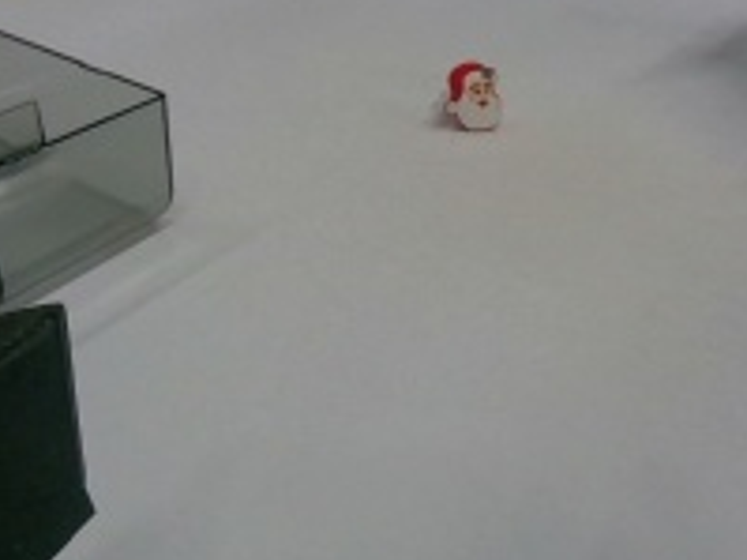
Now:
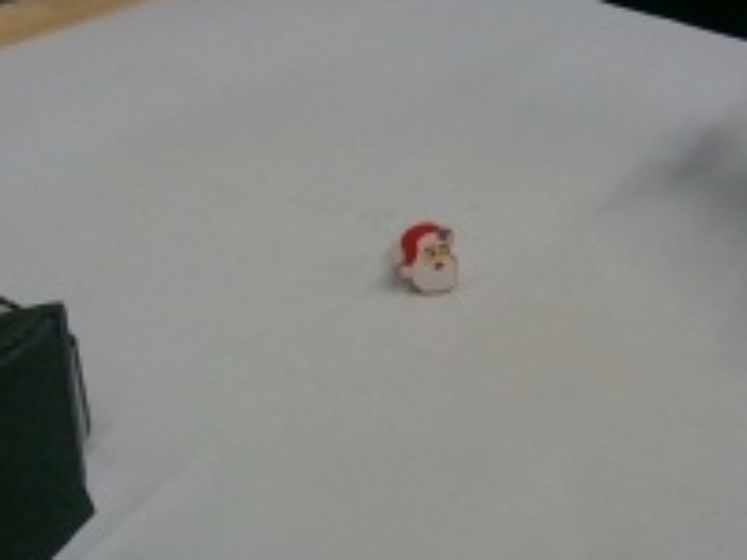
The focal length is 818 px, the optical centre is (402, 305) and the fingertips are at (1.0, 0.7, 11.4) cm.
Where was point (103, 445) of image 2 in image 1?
[181, 220]
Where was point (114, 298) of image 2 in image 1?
[190, 126]
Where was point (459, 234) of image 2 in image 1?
[501, 77]
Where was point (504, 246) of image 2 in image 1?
[545, 103]
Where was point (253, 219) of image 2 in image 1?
[311, 76]
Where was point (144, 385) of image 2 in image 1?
[217, 182]
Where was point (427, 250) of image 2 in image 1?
[472, 88]
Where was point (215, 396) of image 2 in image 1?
[280, 192]
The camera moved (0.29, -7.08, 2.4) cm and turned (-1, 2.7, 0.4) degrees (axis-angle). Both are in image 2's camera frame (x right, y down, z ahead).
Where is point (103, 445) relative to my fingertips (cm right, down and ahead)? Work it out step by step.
Match in image 1: (181, 220)
Lens distortion: small
Corrected for the turn = (181, 220) rotated by (1, -2.7, -0.4) degrees = (138, 206)
Disparity in y = 206 - 445 = -239 px
Pixels from centre = 206 - 305 = -99 px
Depth = (focal length * move down - pixels from centre * move ahead) / disparity = (818 * (-7.08) - (-99) * 2.4) / (-239) = (-5791.44 - (-237.6)) / (-239) = -5553.84 / (-239) = 23.2 cm
Right of the camera = (x - centre x) * depth / focal length = (103 - 402) * 23.2 / 818 = -8.5 cm
Down from the camera = (y - centre y) * depth / focal length = (445 - 305) * 23.2 / 818 = 4.0 cm
Offset = (right, down, depth) - fingertips = (-8.5, 4.0, 23.2) - (1.0, 0.7, 11.4) = (-9.5, 3.3, 11.8) cm
Between the fingers? no
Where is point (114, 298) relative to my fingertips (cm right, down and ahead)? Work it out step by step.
Match in image 1: (190, 126)
Lens distortion: small
Corrected for the turn = (190, 126) rotated by (1, -2.7, -0.4) degrees = (146, 110)
Disparity in y = 110 - 298 = -188 px
Pixels from centre = 110 - 305 = -195 px
Depth = (focal length * move down - pixels from centre * move ahead) / disparity = (818 * (-7.08) - (-195) * 2.4) / (-188) = (-5791.44 - (-468)) / (-188) = -5323.44 / (-188) = 28.3 cm
Right of the camera = (x - centre x) * depth / focal length = (114 - 402) * 28.3 / 818 = -10.0 cm
Down from the camera = (y - centre y) * depth / focal length = (298 - 305) * 28.3 / 818 = -0.2 cm
Offset = (right, down, depth) - fingertips = (-10.0, -0.2, 28.3) - (1.0, 0.7, 11.4) = (-11.0, -0.9, 16.9) cm
Between the fingers? no
